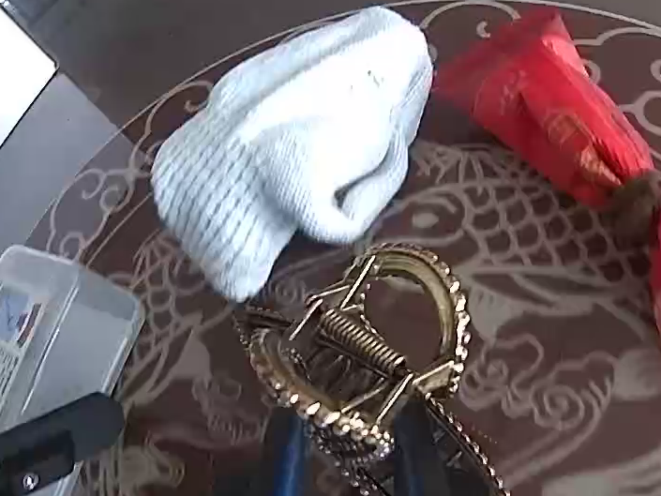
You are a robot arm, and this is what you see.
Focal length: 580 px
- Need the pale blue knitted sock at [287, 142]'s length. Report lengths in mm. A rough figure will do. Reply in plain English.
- 87 millimetres.
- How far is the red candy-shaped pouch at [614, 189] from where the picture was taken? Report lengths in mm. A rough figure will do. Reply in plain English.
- Estimated at 121 millimetres.
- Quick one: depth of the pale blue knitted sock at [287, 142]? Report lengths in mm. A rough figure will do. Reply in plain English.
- Close to 138 millimetres.
